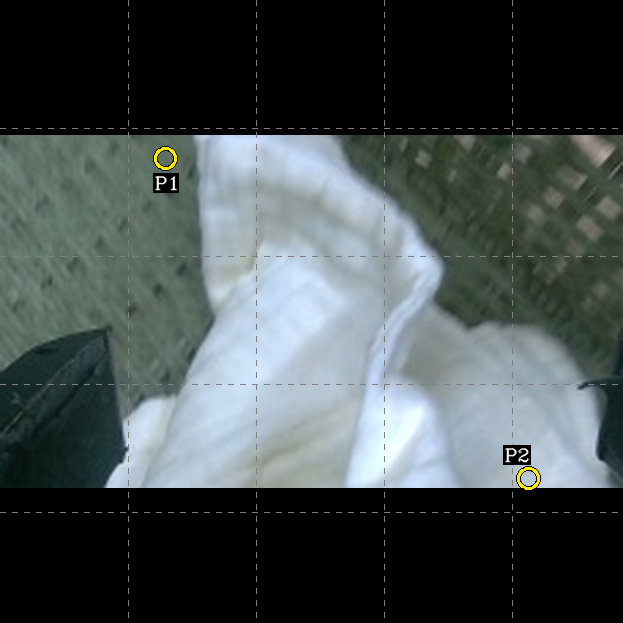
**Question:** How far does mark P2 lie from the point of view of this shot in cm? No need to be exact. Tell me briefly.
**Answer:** It's roughly 15 cm from the lens.

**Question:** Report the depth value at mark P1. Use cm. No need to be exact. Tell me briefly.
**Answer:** Mark P1 sits about 20 cm away.

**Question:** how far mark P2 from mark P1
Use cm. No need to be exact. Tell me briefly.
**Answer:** Best guess: 15 cm.

